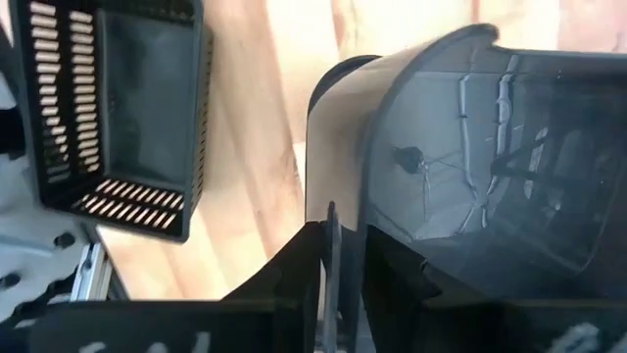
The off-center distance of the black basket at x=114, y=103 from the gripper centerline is 16.4 centimeters to the left.
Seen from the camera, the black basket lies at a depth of 24.5 centimeters.
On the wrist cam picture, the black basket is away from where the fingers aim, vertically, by 2.4 centimeters up.
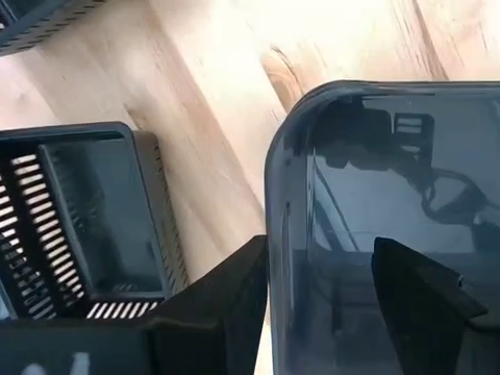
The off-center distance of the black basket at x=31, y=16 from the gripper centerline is 13.1 centimeters to the left.
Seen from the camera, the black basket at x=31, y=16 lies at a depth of 15.5 centimeters.
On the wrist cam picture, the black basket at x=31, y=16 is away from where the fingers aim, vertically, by 7.6 centimeters up.
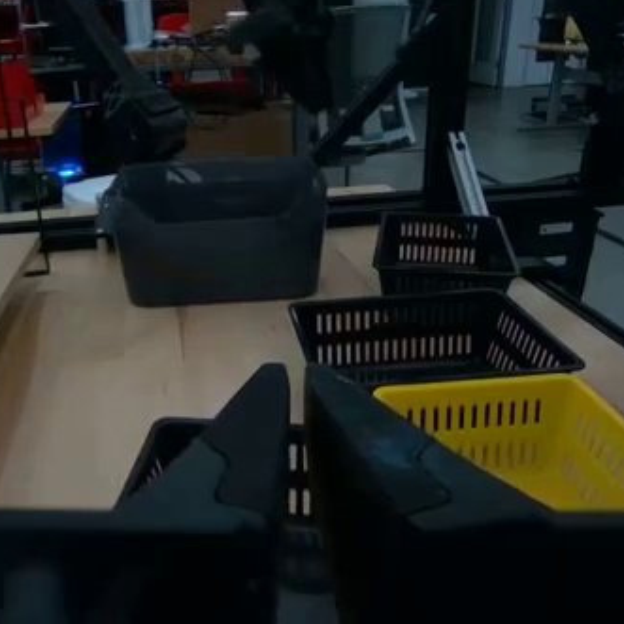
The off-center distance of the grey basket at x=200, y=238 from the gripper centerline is 5.4 centimeters to the left.
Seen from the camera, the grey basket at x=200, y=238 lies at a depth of 53.5 centimeters.
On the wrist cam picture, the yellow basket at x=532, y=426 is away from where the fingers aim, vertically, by 12.8 centimeters down.
